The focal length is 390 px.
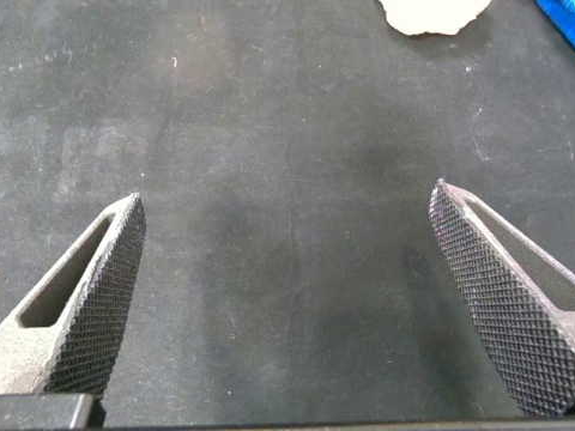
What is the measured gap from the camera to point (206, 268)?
18.3 cm

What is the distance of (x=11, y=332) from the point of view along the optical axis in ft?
0.232

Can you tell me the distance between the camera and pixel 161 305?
6.94 inches

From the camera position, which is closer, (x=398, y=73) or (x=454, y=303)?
(x=454, y=303)

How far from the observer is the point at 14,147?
19.7 cm

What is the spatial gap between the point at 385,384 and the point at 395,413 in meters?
0.012

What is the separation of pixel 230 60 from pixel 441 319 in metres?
0.176

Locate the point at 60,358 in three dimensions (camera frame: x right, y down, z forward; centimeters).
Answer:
(-4.2, 2.7, 6.9)

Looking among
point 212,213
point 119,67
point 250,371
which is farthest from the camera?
point 119,67

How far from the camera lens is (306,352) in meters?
0.174

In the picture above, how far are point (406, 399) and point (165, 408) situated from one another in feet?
0.342

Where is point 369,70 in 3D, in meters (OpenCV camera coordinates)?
(0.046, -0.083, 0.224)

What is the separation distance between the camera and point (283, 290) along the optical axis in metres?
0.182

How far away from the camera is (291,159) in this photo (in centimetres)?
20.4

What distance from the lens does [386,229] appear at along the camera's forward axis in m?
0.195

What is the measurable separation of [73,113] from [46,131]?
0.058 ft

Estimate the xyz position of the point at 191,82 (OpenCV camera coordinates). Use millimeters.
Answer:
(-55, -76, 216)

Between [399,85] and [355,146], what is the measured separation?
47mm

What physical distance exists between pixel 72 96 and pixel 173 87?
5.7cm

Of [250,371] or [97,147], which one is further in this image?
[97,147]

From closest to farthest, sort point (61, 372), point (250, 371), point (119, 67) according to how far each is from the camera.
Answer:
point (61, 372) → point (250, 371) → point (119, 67)

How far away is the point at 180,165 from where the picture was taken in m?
0.199
